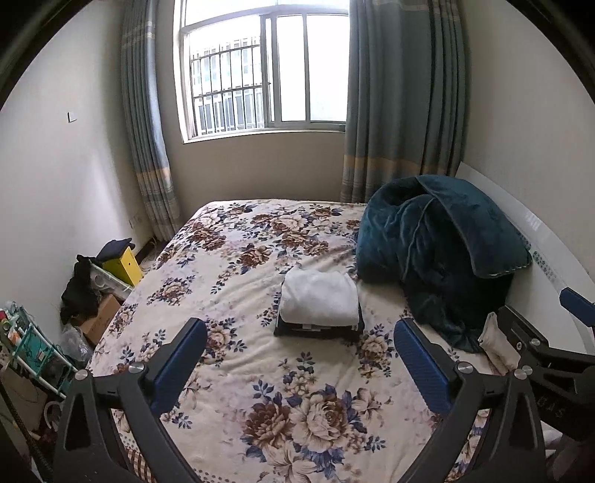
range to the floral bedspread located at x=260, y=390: 54 cm.
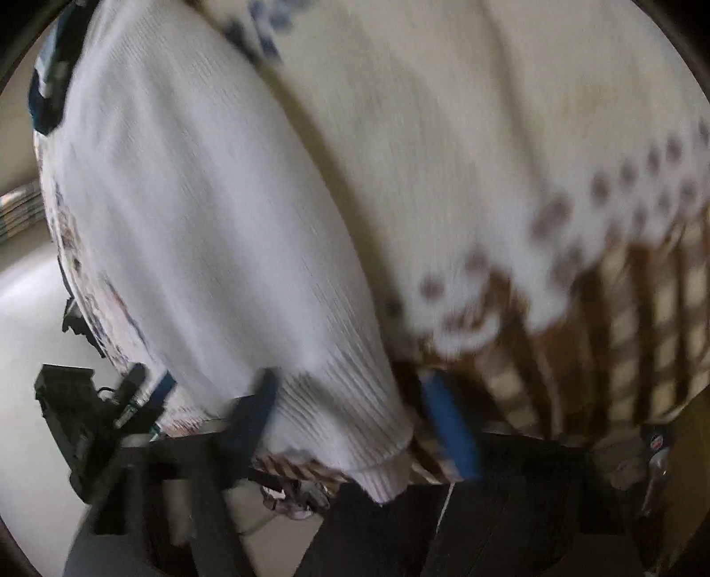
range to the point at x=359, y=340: 12 cm.
